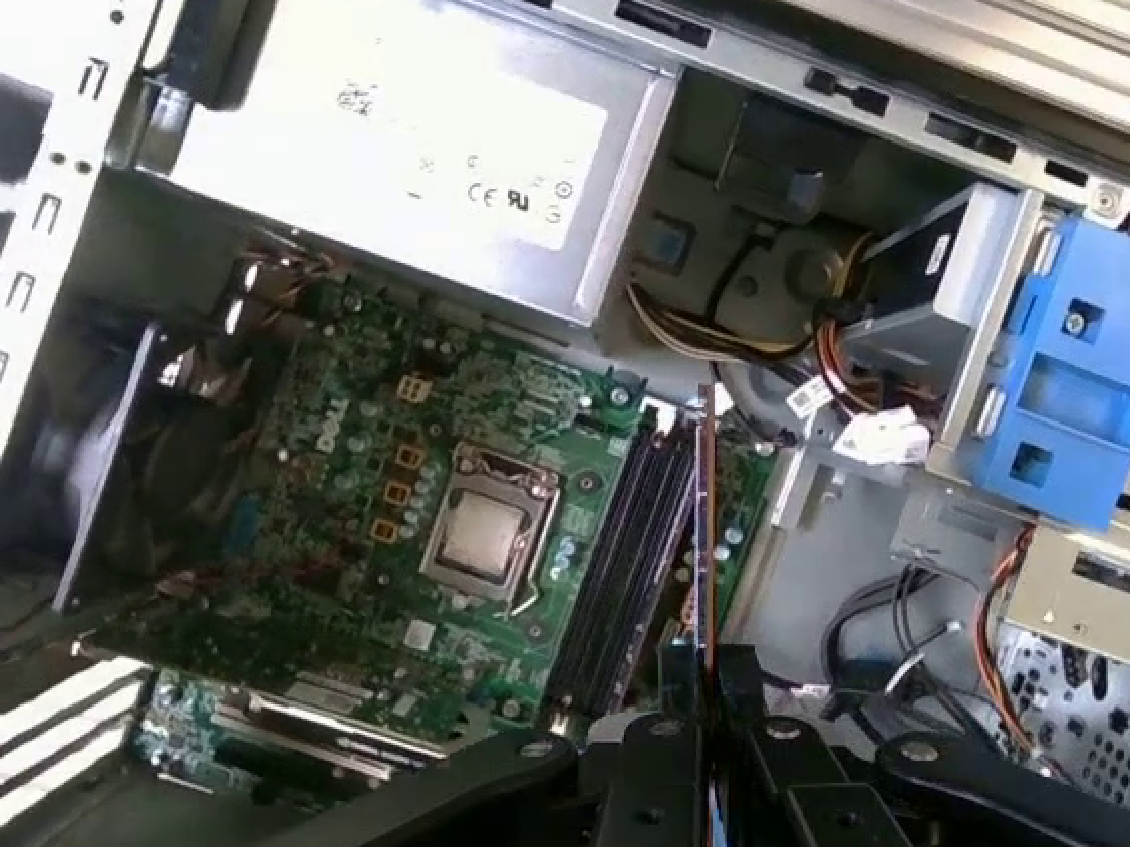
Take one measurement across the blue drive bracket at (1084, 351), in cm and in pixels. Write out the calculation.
Actual span ≈ 8.1 cm
Edge pixels: (1028, 506), (1127, 235)
Span in the image = √((1127 − 1028)² + (506 − 235)²) = 289 px
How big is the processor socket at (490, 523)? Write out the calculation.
Actual span ≈ 6.7 cm
Edge pixels: (470, 594), (510, 458)
Span in the image = √((510 − 470)² + (594 − 458)²) = 142 px
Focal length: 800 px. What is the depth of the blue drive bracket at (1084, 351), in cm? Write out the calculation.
Depth = focal length × actual span / span in the image = 800 × 8.1 / 289 = 22.4 cm
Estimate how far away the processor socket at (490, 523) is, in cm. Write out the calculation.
Depth = focal length × actual span / span in the image = 800 × 6.7 / 142 = 37.7 cm
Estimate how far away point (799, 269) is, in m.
0.384
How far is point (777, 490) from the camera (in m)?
0.386
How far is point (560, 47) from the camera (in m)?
0.226
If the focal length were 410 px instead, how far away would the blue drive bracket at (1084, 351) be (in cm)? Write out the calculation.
Depth = focal length × actual span / span in the image = 410 × 8.1 / 289 = 11.5 cm
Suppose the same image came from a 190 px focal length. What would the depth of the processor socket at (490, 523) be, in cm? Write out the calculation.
Depth = focal length × actual span / span in the image = 190 × 6.7 / 142 = 9.0 cm
